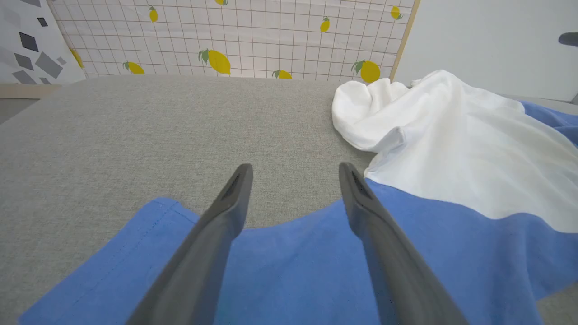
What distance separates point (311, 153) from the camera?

It's 22.3 cm away.

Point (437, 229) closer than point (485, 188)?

Yes.

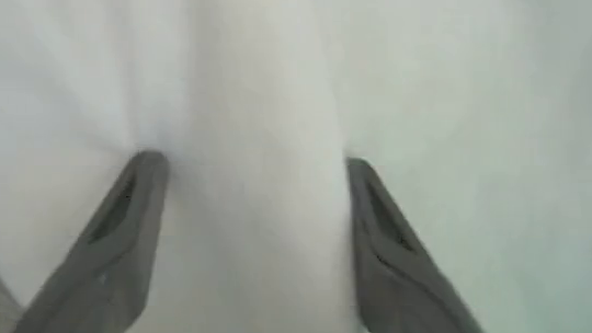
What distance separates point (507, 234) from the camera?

It's 11.2 cm away.

